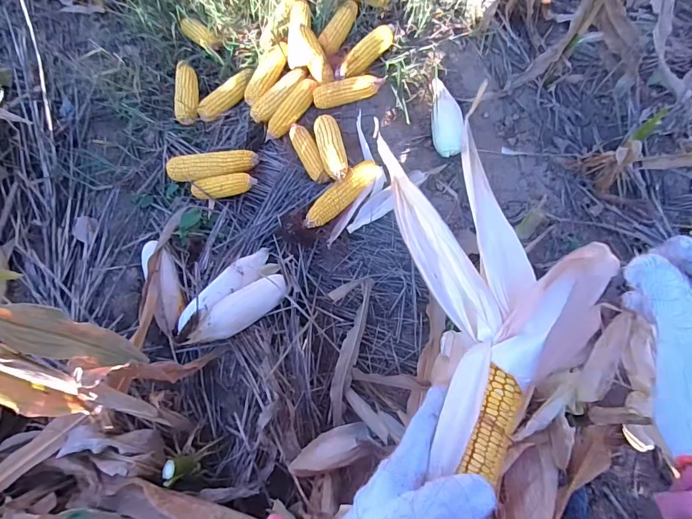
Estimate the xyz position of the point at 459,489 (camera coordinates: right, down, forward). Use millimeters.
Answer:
(75, 150, 259)

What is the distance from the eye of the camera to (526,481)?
574 mm

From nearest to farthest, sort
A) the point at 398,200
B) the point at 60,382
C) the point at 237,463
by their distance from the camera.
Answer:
the point at 398,200
the point at 60,382
the point at 237,463

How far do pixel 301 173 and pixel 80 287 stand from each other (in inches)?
19.89

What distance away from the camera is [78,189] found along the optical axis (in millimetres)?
874

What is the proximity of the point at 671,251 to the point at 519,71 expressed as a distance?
3.037 feet

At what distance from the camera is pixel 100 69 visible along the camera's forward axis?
95.3 centimetres

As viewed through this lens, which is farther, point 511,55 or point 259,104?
point 511,55

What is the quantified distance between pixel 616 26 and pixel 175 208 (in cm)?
102.5

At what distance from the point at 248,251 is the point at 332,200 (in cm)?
21.0

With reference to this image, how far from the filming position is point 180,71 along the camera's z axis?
0.990 meters

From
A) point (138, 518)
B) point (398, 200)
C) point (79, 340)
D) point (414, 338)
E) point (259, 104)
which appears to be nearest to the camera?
point (398, 200)

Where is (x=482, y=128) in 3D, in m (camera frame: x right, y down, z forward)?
(0.329, -0.315, 0.954)

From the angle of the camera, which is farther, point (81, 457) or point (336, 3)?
point (336, 3)

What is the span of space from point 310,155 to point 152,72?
1.591ft

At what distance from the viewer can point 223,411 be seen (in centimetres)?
73.6

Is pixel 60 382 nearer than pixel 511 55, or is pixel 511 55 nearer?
pixel 60 382

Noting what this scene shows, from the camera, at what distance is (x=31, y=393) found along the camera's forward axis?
1.523 feet

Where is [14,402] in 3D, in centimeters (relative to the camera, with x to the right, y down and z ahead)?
(-36.4, 15.7, 43.4)

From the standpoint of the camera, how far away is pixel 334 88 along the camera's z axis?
2.994 feet

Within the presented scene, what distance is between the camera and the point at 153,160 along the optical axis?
3.046ft

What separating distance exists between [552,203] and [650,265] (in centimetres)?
64.7

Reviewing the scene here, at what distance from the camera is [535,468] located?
585 mm
